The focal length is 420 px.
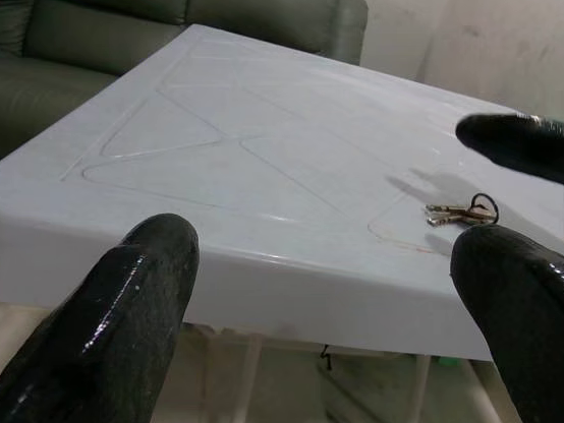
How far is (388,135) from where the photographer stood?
407 mm

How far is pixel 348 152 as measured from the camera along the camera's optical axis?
0.329 meters

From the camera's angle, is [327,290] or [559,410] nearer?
[559,410]

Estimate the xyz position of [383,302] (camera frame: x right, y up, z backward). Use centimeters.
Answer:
(4.6, -4.1, -18.7)

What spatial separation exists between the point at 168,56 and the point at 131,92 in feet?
0.554

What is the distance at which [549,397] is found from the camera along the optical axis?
0.067m

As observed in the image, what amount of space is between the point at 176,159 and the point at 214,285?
90 mm

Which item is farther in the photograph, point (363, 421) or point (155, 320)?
point (363, 421)

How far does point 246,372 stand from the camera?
704 mm

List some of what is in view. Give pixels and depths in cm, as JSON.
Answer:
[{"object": "keys", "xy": [462, 212], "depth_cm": 26.5}]

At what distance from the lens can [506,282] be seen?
7.9 centimetres

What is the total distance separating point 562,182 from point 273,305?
0.590ft

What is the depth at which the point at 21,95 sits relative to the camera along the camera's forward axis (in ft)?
3.389

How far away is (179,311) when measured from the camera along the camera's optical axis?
0.297ft

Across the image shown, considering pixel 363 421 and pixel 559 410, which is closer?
pixel 559 410

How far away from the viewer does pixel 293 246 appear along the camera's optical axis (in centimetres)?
18.5

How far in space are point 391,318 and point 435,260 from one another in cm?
4.1

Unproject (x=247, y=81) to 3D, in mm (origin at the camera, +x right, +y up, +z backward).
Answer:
(-37, 145, -460)
